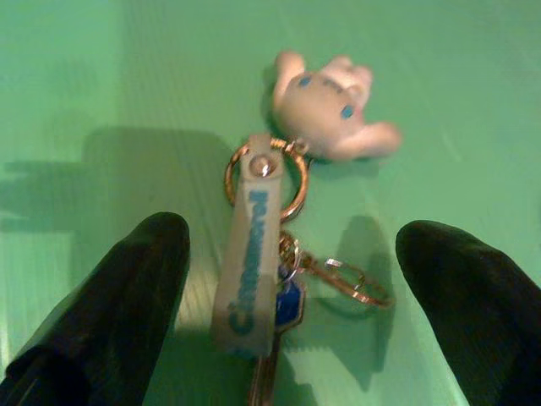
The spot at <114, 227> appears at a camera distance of 10.0 cm.
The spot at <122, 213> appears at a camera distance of 10.2 cm.
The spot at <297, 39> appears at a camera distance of 14.5 cm.
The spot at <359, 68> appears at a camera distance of 11.9 cm.
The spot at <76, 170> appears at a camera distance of 10.5 cm.
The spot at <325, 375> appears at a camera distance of 9.7 cm.
